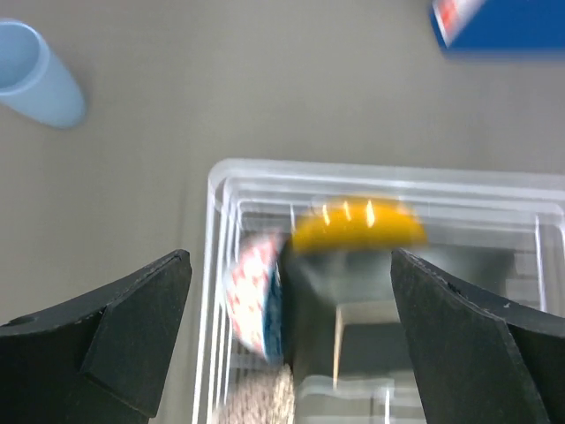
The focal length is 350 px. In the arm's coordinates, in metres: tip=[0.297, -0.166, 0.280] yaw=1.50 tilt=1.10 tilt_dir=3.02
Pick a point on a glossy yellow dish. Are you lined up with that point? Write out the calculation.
Glossy yellow dish: at (350, 223)
Going straight down, the gripper lands at: (276, 273)
Error right in the image ≈ 0.065 m
Error up in the image ≈ 0.045 m
Image right, in the arm's axes = (cos(yaw), sin(yaw)) = (cos(1.50), sin(1.50)) = (0.071, 0.997)
Image up, in the arm's axes = (-sin(yaw), cos(yaw)) = (-0.997, 0.071)
Move = error right × image right + error up × image up = 0.065 × (0.071, 0.997) + 0.045 × (-0.997, 0.071) = (-0.040, 0.068) m
Goal = tip + move = (0.297, -0.166) + (-0.040, 0.068) = (0.257, -0.098) m
Distance to move = √((-0.040)² + 0.068²) = 0.079 m
Lined up (within 0.02 m)? 0.079 ≥ 0.02, so no
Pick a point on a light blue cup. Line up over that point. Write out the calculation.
Light blue cup: at (40, 88)
Going straight down, the gripper lands at: (276, 273)
Error right in the image ≈ -0.237 m
Error up in the image ≈ 0.183 m
Image right, in the arm's axes = (cos(yaw), sin(yaw)) = (cos(1.50), sin(1.50)) = (0.071, 0.997)
Image up, in the arm's axes = (-sin(yaw), cos(yaw)) = (-0.997, 0.071)
Move = error right × image right + error up × image up = -0.237 × (0.071, 0.997) + 0.183 × (-0.997, 0.071) = (-0.199, -0.223) m
Goal = tip + move = (0.297, -0.166) + (-0.199, -0.223) = (0.098, -0.389) m
Distance to move = √((-0.199)² + (-0.223)²) = 0.299 m
Lined up already (within 0.02 m)? 0.299 ≥ 0.02, so no
